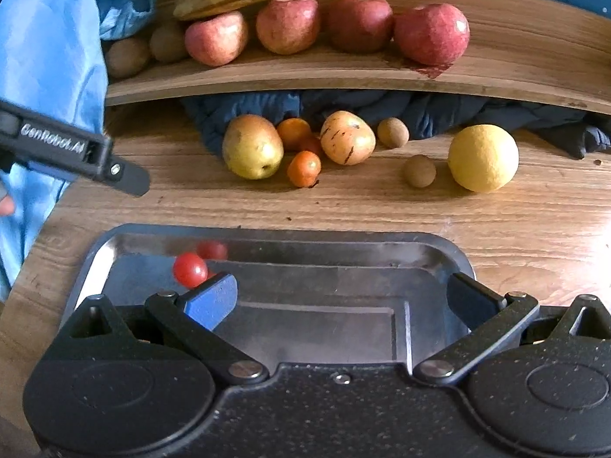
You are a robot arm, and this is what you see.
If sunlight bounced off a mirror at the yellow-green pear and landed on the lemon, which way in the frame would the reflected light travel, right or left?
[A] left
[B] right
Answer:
B
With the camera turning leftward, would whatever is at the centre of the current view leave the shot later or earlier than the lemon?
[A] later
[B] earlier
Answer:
A
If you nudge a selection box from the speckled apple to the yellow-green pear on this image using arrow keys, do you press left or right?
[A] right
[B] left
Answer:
B
